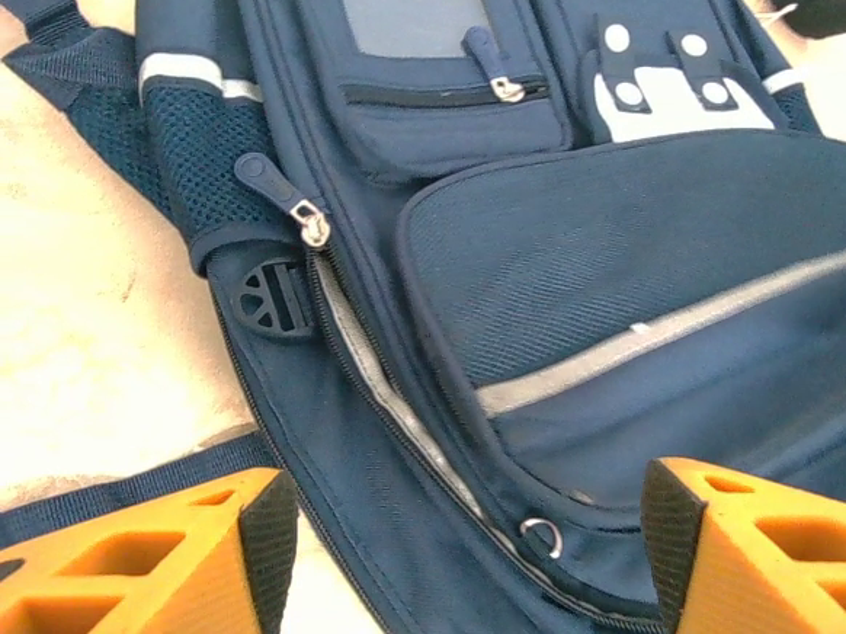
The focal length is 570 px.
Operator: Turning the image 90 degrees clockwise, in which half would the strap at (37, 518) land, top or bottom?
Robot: Top
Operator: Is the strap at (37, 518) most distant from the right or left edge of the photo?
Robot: Right
